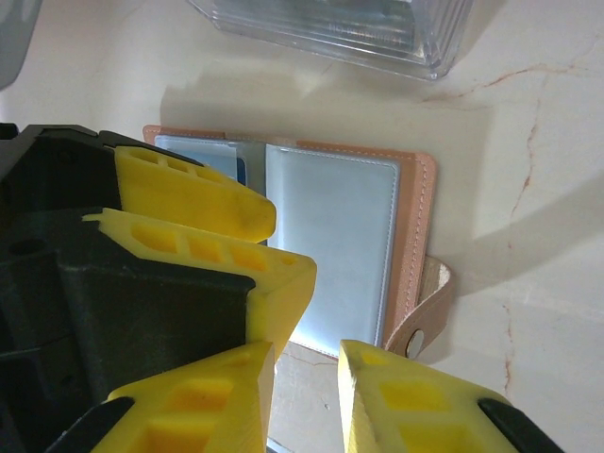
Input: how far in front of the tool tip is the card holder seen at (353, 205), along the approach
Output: 6.9cm
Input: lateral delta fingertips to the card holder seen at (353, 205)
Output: Right: 1.9cm
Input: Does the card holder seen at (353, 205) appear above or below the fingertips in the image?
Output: Above
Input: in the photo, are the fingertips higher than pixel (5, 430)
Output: Yes
